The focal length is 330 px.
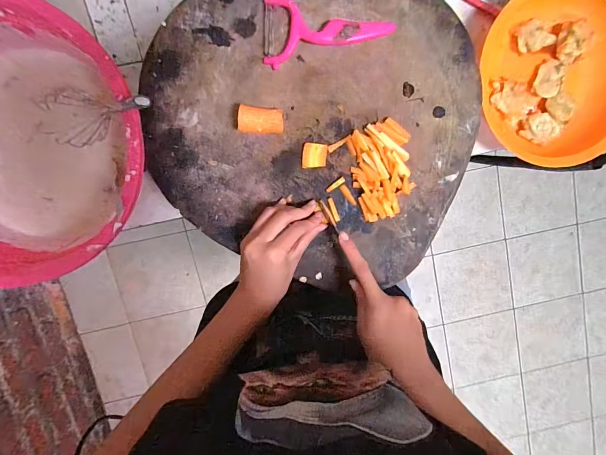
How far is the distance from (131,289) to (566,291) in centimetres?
171.3

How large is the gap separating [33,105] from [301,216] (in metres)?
0.317

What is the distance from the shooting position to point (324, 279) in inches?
15.31

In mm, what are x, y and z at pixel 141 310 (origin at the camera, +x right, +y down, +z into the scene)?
(-605, 309, 1268)

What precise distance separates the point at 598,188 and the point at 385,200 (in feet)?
4.434

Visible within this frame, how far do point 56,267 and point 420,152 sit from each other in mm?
400

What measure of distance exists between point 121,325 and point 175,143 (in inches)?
45.58

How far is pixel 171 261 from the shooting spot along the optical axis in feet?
4.047

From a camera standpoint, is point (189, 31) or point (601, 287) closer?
point (189, 31)

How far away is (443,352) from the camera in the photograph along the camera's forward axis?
51.77 inches

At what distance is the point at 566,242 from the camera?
1251 millimetres

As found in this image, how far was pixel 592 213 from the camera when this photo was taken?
4.029ft

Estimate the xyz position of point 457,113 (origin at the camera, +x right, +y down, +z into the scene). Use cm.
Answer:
(17.4, -12.8, 35.3)

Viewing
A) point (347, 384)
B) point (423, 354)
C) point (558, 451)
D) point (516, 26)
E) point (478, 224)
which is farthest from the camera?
point (558, 451)

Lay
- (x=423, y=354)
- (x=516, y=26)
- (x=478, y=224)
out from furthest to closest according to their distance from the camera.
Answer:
(x=478, y=224) > (x=516, y=26) > (x=423, y=354)

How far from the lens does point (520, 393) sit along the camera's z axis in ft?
4.450

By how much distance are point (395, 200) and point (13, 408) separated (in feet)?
3.971

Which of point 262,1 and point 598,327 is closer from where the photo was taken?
point 262,1

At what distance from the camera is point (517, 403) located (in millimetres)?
1358

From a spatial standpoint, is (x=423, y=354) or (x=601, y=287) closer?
(x=423, y=354)

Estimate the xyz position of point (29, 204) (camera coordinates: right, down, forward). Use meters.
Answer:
(-0.324, -0.028, 0.402)

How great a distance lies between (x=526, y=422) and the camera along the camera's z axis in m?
1.377

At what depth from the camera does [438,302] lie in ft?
4.225
